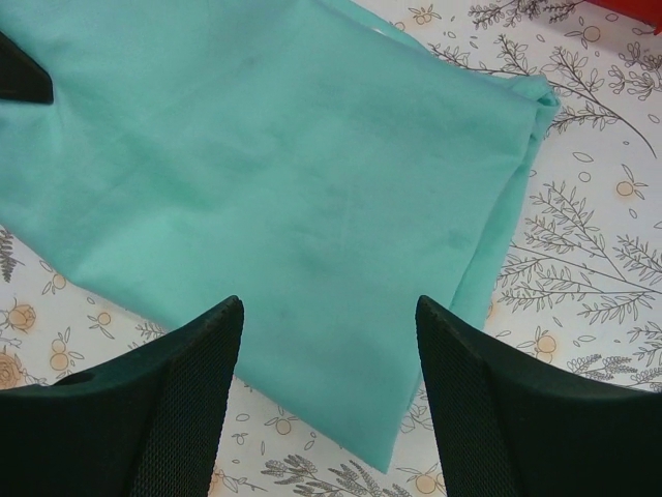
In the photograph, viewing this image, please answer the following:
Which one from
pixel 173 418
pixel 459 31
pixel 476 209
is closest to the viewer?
pixel 173 418

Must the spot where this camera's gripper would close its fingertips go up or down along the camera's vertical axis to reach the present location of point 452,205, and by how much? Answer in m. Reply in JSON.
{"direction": "up", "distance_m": 0.044}

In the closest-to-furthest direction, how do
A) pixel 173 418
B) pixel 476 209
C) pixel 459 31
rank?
pixel 173 418 → pixel 476 209 → pixel 459 31

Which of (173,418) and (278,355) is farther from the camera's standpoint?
(278,355)

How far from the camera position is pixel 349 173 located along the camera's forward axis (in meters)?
0.221

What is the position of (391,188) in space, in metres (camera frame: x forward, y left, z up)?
(0.218, -0.032, 0.034)

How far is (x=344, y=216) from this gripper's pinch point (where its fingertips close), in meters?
0.082

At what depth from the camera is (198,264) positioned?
0.223 meters

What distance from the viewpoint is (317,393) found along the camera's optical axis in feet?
0.718

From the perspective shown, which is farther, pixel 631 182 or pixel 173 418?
pixel 631 182

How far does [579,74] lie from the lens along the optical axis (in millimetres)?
228

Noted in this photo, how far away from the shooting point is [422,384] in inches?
9.27

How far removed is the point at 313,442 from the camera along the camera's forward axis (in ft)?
0.793

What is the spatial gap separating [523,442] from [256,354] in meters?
0.175

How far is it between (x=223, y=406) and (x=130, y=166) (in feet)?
0.475

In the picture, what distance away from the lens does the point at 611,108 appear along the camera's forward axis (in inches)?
8.90

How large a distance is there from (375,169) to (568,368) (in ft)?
0.510

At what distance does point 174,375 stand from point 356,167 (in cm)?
16.0

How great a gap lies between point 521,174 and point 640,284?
0.090 m

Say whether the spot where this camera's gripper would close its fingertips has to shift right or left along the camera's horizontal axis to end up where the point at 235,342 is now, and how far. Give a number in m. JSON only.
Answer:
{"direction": "left", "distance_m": 0.031}

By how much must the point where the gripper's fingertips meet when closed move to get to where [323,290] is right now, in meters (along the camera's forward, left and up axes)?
(0.071, 0.003, -0.001)

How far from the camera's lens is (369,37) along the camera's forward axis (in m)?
0.220

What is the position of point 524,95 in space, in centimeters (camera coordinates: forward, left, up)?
(22.2, -10.7, 8.7)

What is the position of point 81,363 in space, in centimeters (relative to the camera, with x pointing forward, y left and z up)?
(25.8, 16.0, -7.1)

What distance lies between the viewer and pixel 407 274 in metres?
0.217

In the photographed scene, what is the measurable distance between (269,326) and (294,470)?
94 mm
